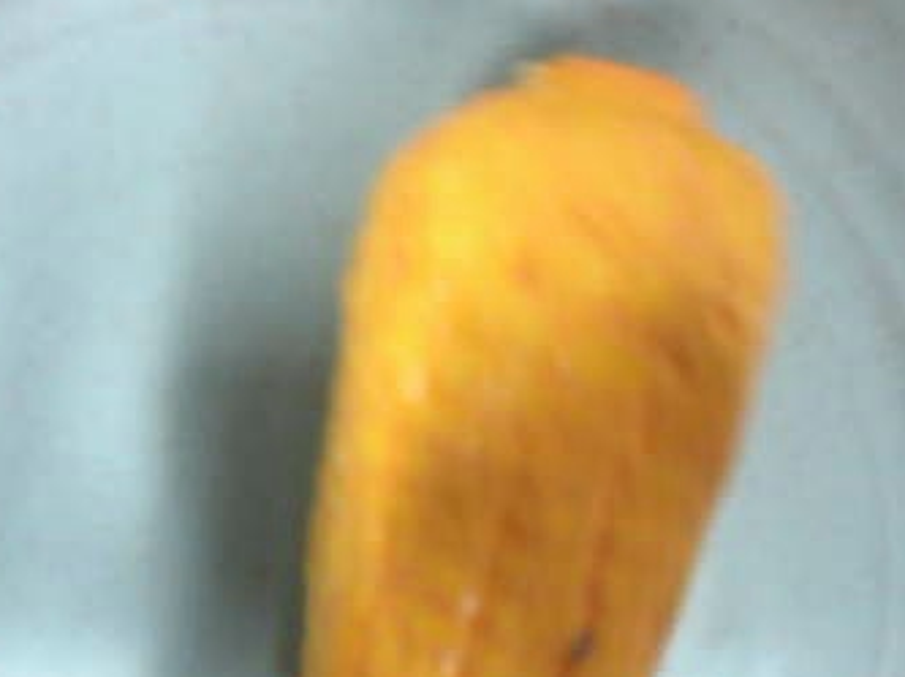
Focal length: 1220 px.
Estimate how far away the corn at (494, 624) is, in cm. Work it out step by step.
Actual span: about 3.5 cm
Edges: (306, 571), (656, 671)
Apparent span = sqrt((656 - 306)^2 + (671 - 571)^2) = 364 px
Depth = focal length * actual span / apparent span = 1220 * 3.5 / 364 = 11.7 cm
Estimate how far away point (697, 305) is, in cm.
10.7
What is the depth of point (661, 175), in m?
0.109
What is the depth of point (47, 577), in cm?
14.1
